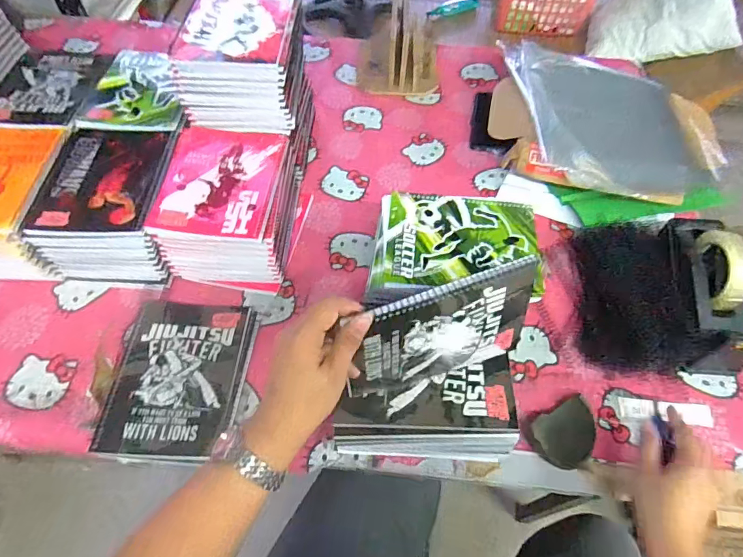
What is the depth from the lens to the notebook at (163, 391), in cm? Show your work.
Edges: (194, 303), (153, 460)
Actual span across the view: about 20.9 cm
Apparent span = sqrt((194 - 153)^2 + (460 - 303)^2) = 162 px
Focal length: about 450 px
Depth = focal length * actual span / apparent span = 450 * 20.9 / 162 = 58.1 cm
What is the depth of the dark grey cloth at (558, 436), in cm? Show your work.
Edges: (571, 395), (571, 470)
Actual span across the view: about 9.2 cm
Apparent span = 470 - 395 = 75 px
Depth = focal length * actual span / apparent span = 450 * 9.2 / 75 = 55.2 cm
